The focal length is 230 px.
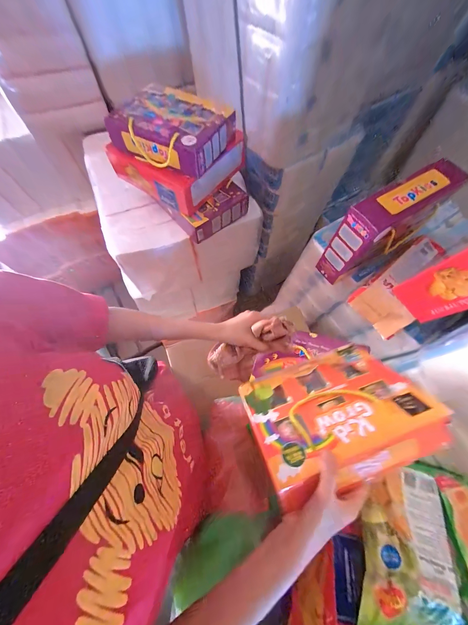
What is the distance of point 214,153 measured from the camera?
55.8 cm

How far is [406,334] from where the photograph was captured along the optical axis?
20.88 inches

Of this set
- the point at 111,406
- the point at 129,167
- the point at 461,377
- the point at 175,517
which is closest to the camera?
the point at 111,406

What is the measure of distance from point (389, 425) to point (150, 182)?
731 millimetres

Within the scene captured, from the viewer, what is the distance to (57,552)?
6.25 inches

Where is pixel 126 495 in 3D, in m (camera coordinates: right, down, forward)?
(-0.103, 0.176, 0.223)

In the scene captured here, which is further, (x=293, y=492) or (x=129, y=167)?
(x=129, y=167)

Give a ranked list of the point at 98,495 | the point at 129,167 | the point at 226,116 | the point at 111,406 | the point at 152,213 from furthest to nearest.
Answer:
the point at 152,213 → the point at 129,167 → the point at 226,116 → the point at 111,406 → the point at 98,495

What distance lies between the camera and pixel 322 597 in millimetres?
308

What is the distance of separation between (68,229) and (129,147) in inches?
31.73

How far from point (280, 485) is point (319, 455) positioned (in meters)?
0.06

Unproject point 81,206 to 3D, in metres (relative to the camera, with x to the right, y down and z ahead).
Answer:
(-0.673, -0.467, 1.020)

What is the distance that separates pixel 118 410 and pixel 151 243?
53.6cm

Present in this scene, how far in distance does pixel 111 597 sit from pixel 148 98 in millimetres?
815

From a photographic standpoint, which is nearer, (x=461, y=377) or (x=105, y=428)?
(x=105, y=428)

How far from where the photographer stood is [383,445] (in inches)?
11.34

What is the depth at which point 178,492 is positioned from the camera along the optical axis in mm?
296

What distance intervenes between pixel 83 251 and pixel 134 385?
1.26m

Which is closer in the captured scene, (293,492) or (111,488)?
(111,488)

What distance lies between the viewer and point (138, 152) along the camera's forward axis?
0.55 metres

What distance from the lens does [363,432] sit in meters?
0.31

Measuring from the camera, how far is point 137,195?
717 mm

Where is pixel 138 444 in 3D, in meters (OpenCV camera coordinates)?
(-0.113, 0.156, 0.273)
